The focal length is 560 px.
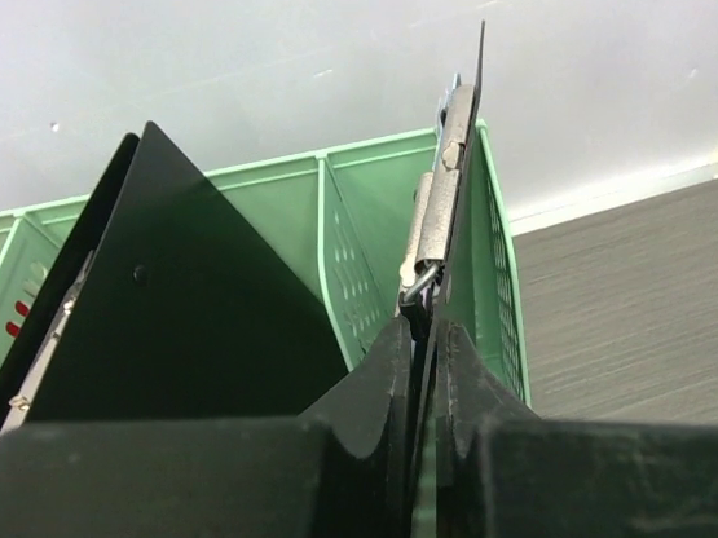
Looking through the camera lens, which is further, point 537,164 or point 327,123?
point 537,164

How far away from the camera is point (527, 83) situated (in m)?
0.455

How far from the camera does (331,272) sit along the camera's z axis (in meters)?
0.257

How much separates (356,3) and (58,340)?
297 millimetres

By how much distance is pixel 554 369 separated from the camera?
1.539 ft

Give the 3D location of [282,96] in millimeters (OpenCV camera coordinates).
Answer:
(-57, -132, 436)

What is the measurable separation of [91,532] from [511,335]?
245 mm

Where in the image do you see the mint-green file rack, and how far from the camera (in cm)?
(368, 214), 31.5 cm

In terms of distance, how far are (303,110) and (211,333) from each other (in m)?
0.240

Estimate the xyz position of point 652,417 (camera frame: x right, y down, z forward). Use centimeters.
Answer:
(23.7, 12.0, 42.5)

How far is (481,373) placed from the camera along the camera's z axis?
10.3cm

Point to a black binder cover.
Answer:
[467, 149]

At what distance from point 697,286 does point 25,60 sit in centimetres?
55.4

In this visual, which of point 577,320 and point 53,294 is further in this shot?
point 577,320

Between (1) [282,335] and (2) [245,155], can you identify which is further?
(2) [245,155]

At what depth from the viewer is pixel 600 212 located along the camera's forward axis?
1.802 ft

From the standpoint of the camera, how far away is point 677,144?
53.6 cm

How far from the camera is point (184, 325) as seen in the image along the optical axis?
0.251 m

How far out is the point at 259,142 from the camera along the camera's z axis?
1.533ft
